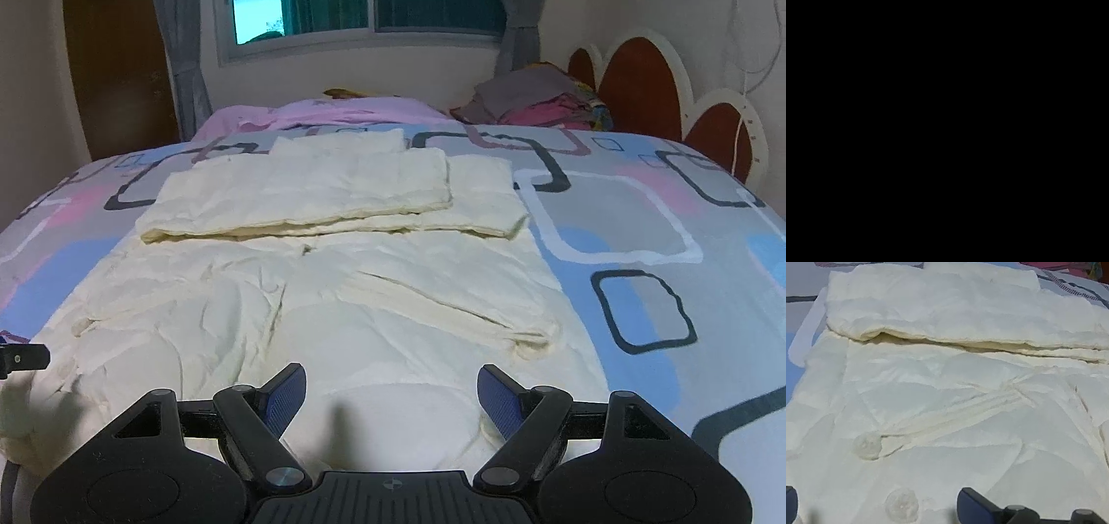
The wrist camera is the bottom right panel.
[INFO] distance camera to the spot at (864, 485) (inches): 7.7
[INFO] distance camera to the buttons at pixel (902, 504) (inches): 7.4
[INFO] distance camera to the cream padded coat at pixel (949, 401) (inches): 10.8
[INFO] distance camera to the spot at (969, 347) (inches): 15.3
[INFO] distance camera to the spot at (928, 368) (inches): 12.6
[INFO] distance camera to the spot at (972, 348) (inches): 15.3
